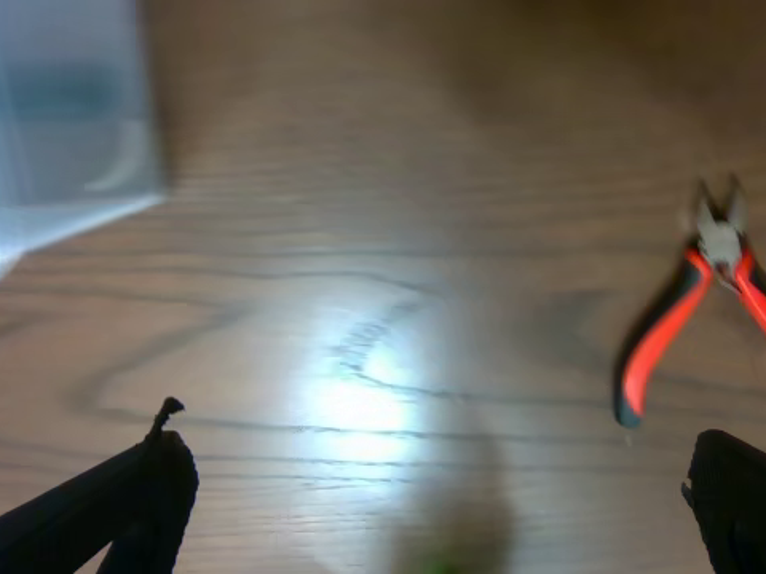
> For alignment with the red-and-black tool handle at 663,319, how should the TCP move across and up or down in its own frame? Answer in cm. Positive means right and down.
(9.3, 3.1)
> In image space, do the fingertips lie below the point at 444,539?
no
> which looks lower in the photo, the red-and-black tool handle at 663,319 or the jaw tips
the jaw tips
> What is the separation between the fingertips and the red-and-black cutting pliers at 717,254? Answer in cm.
16.5
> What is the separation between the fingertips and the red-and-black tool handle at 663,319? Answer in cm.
15.2
